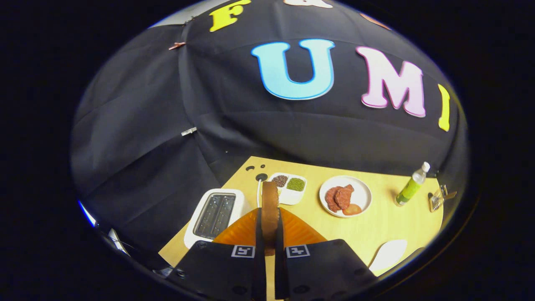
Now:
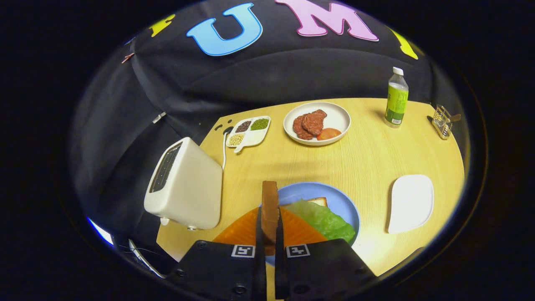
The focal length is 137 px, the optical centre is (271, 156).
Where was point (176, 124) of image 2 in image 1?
[203, 143]
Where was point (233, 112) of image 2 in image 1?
[266, 155]
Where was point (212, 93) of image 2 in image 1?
[254, 130]
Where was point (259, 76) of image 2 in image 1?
[307, 132]
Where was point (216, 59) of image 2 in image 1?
[273, 99]
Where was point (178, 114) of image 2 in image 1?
[208, 135]
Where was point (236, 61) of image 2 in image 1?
[292, 110]
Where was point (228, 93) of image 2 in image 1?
[269, 136]
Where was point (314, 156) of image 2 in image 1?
[337, 224]
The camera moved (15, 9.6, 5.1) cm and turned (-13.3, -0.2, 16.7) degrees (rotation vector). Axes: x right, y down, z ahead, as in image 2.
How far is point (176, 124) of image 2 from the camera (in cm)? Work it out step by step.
Match in image 1: (203, 143)
Lens distortion: too large to triangulate
Estimated depth ≈ 69.3 cm
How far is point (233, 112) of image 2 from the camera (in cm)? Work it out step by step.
Match in image 1: (266, 155)
Lens distortion: too large to triangulate
Estimated depth ≈ 67.6 cm
